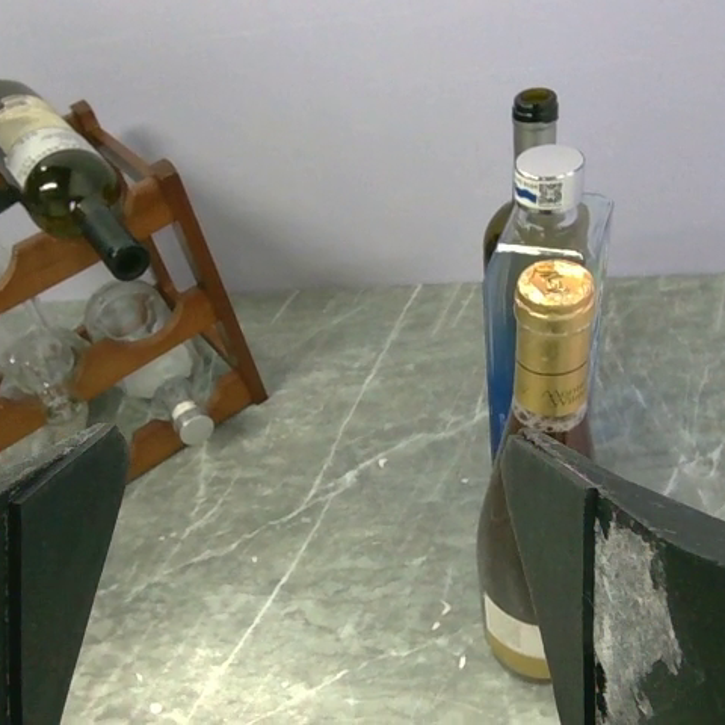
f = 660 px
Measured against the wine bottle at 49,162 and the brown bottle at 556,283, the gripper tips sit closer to the brown bottle.
